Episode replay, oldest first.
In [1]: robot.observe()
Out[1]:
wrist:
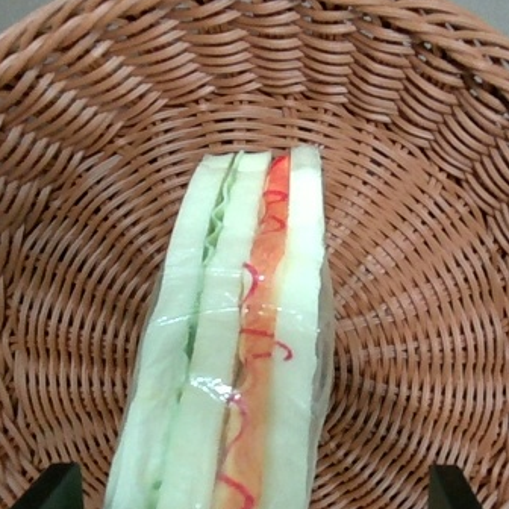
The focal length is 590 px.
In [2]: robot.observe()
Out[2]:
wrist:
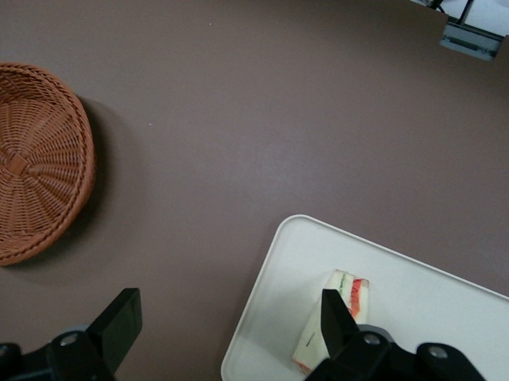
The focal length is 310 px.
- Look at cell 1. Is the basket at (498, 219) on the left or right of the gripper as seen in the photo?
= right
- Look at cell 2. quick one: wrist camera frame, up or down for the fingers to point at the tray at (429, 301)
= down
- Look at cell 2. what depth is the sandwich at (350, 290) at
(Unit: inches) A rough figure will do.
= 16
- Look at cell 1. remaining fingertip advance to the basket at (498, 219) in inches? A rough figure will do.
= 3
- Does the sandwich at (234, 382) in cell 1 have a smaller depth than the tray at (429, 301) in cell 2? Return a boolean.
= True
